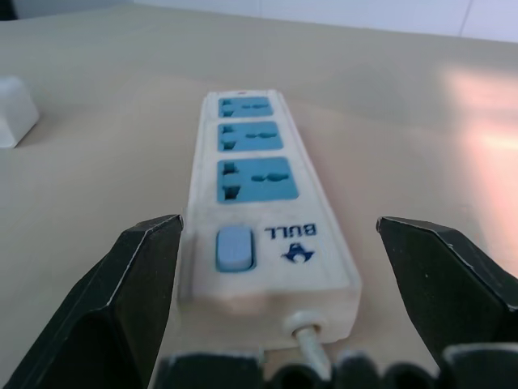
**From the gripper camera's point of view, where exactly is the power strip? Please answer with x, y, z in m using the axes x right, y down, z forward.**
[0.004, 0.024, 0.100]

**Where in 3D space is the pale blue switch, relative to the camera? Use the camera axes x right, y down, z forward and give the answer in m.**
[-0.007, 0.016, 0.108]

